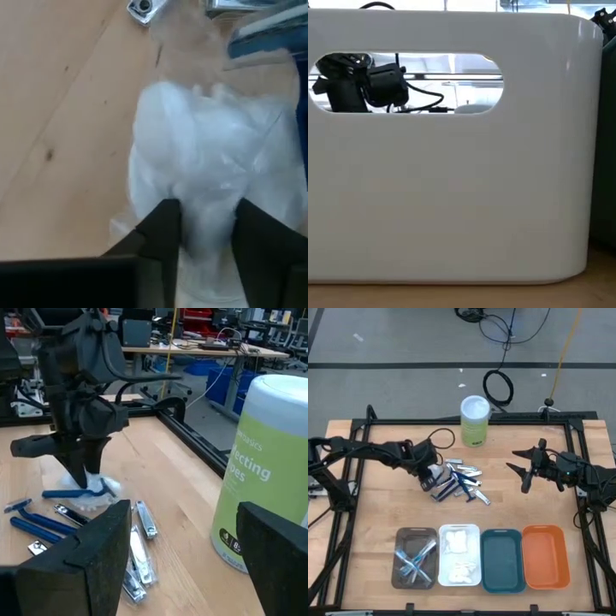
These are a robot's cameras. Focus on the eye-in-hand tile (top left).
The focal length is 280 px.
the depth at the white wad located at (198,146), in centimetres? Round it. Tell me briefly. About 10 cm from the camera.
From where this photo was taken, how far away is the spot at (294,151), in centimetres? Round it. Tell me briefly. Maybe 10 cm.
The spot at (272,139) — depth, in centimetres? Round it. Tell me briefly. Estimated at 10 cm.
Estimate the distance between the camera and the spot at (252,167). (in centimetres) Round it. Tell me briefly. 10 cm from the camera.
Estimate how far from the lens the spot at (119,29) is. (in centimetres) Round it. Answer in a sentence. Its depth is about 11 cm.
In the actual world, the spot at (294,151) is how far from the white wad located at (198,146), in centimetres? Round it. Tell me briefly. Looks like 4 cm.
